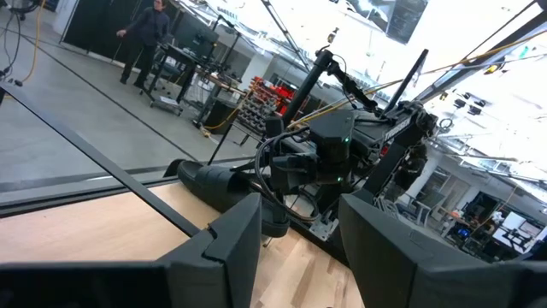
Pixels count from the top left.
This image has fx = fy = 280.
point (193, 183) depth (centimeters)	52.9
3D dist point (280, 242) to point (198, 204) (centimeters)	23.7
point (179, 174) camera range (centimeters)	54.4
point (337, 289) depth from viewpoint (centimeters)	58.6
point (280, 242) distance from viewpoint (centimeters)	64.6
